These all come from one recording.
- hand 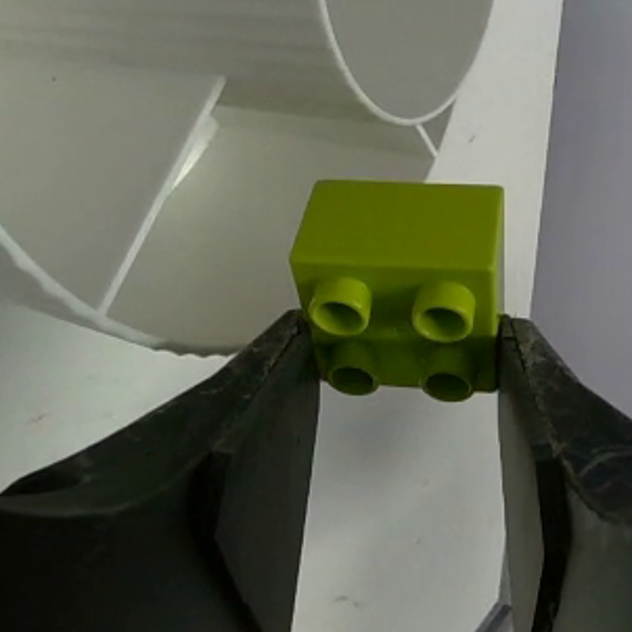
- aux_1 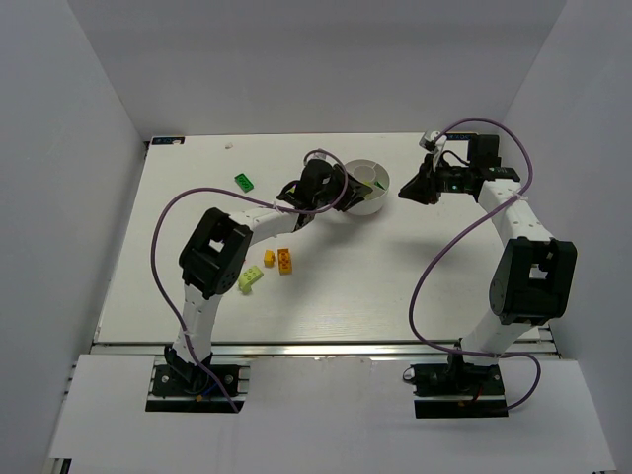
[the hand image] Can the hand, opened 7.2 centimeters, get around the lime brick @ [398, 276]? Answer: Yes.
